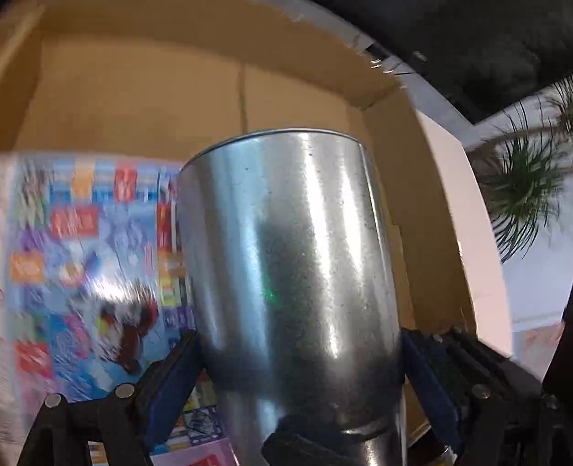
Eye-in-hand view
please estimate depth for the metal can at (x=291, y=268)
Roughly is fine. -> Approximately 8 cm.
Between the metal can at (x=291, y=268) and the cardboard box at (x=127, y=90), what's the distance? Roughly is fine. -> Around 19 cm, point to point.
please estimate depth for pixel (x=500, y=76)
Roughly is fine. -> 64 cm.
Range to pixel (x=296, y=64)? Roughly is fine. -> Looks like 26 cm.
